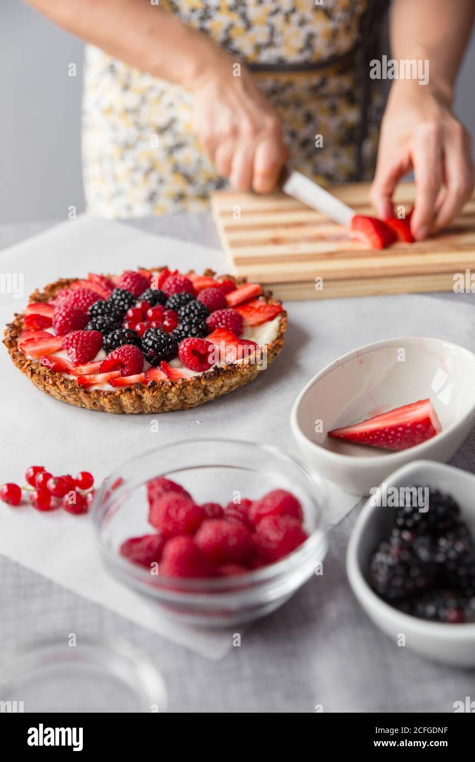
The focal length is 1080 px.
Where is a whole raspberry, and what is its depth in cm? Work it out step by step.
Location: (224, 541)
Opposite edges: (197, 532), (252, 551)
Span in pixels = √((252 - 197)² + (551 - 532)²) = 58 px
True span ≈ 3.2 cm
Depth = focal length · true span / span in pixels = 1080 · 3.2 / 58 = 59.6 cm
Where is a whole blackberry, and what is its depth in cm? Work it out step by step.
Location: (402, 568)
Opposite edges: (373, 588), (431, 546)
Span in pixels = √((431 - 373)² + (588 - 546)²) = 72 px
True span ≈ 3.9 cm
Depth = focal length · true span / span in pixels = 1080 · 3.9 / 72 = 58.5 cm
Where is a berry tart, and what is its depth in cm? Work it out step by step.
Location: (146, 340)
Opposite edges: (6, 344), (285, 328)
Span in pixels = √((285 - 6)² + (344 - 328)²) = 279 px
True span ≈ 21.9 cm
Depth = focal length · true span / span in pixels = 1080 · 21.9 / 279 = 84.8 cm
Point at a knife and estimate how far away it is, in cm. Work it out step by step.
Location: (316, 197)
Opposite edges: (281, 175), (351, 220)
Span in pixels = √((351 - 281)² + (220 - 175)²) = 83 px
True span ≈ 8.3 cm
Depth = focal length · true span / span in pixels = 1080 · 8.3 / 83 = 108.0 cm
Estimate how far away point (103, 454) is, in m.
0.772
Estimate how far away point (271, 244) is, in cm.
104.7
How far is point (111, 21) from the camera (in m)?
1.099
